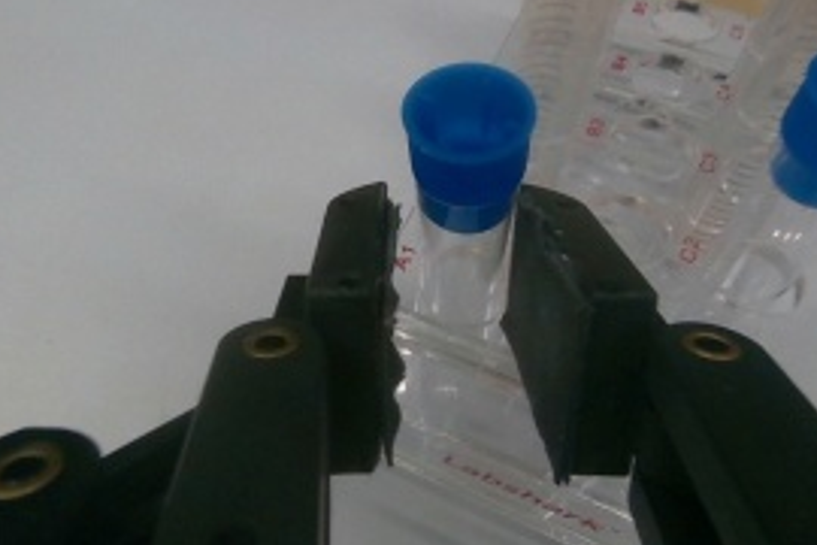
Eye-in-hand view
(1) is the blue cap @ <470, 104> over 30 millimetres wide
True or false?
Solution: False
